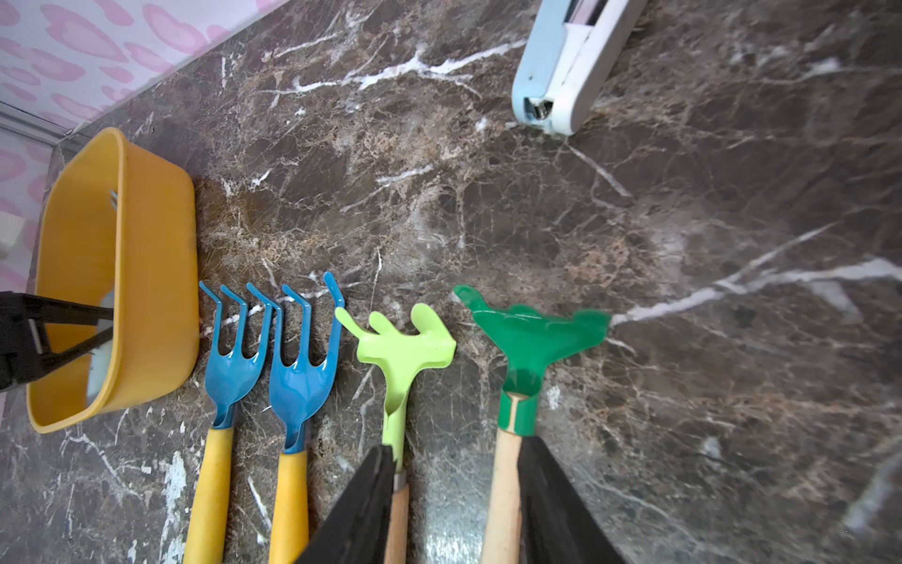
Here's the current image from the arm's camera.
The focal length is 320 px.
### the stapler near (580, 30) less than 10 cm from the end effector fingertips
no

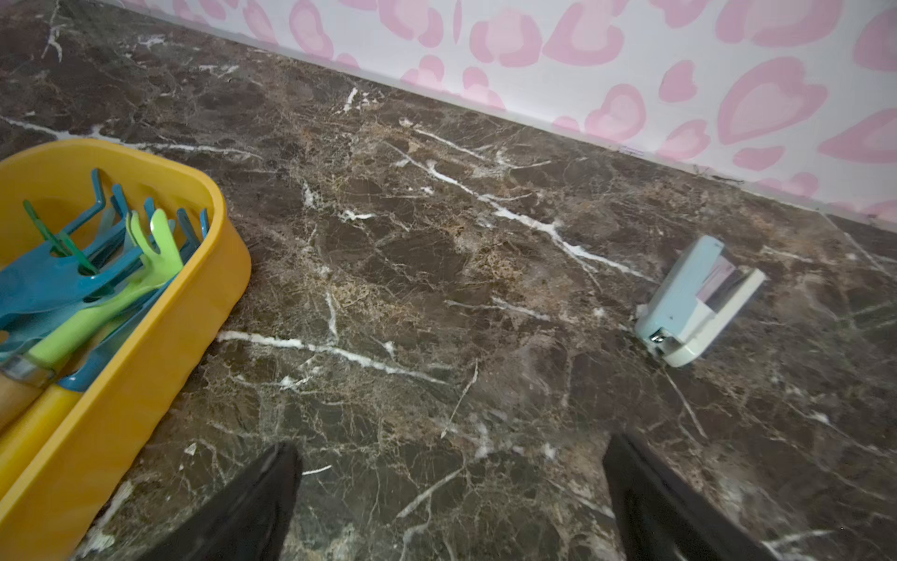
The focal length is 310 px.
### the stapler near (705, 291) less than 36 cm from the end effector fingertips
yes

